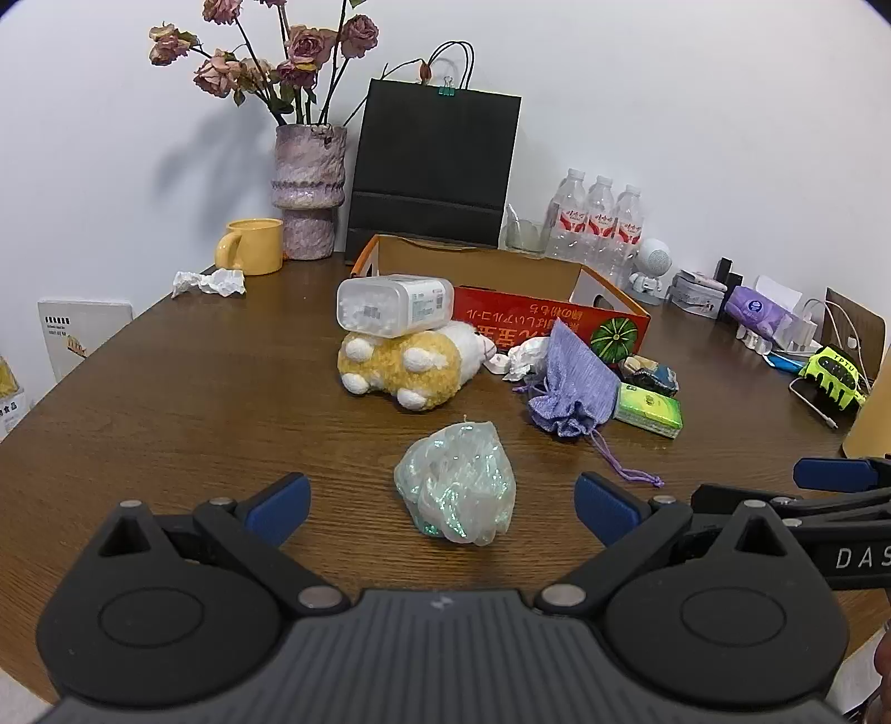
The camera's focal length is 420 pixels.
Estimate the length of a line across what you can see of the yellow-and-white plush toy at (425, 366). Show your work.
True span: about 12.5 cm
Edges: (340, 376), (483, 360)
Span in pixels = sqrt((483 - 340)^2 + (376 - 360)^2) = 144 px
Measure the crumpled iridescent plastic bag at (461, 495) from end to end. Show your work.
True span: about 6.6 cm
Edges: (435, 433), (482, 545)
Span in pixels = sqrt((482 - 435)^2 + (545 - 433)^2) = 121 px
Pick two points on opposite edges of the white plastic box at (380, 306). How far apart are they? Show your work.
True span: about 9.8 cm
Edges: (336, 306), (453, 306)
Span in pixels = 453 - 336 = 117 px
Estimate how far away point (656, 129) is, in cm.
67.4
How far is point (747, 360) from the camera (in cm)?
59.2
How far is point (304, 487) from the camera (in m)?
0.125
